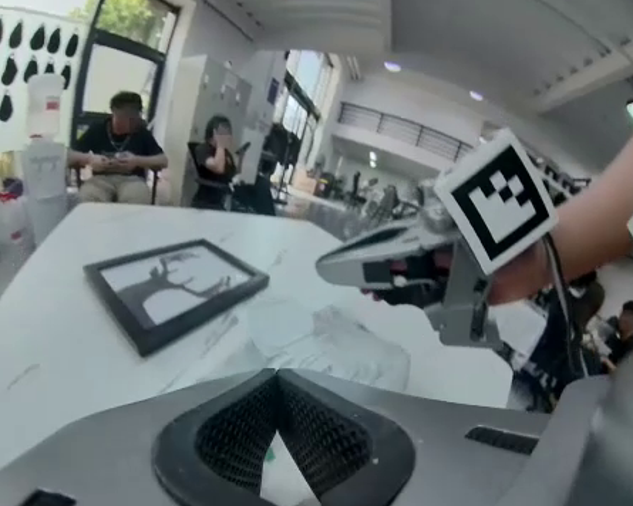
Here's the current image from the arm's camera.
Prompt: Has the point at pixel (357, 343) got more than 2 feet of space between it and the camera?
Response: no

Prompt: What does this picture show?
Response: It shows a gripper's view of a white table holding a framed picture and a crumpled see-through item, with a second gripper at the right and people seated in the background.

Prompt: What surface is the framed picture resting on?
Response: It is resting on a white table top with faint grey marbling.

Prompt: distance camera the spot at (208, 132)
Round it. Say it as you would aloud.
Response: six feet

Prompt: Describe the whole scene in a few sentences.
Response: A dark-framed picture with a black antler-like silhouette lies on a white marbled table beside a crumpled, clear plastic-looking item. A hand-held gripper with a black and white square marker reaches in from the right, and the black jaws of another gripper are at the bottom. Behind the table, two people sit on chairs near a water dispenser and lockers in a bright, high-ceilinged room.

